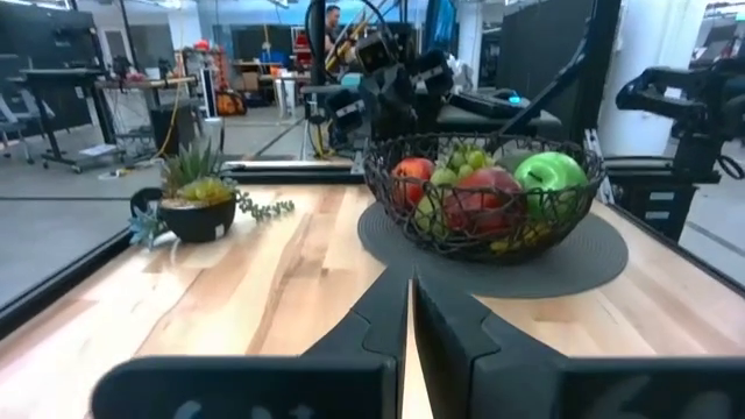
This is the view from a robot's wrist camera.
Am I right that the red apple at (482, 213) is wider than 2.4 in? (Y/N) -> Y
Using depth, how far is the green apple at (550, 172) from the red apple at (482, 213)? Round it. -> 10 cm
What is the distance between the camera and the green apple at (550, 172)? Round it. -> Around 44 cm.
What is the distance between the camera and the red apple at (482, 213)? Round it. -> Estimated at 42 cm.
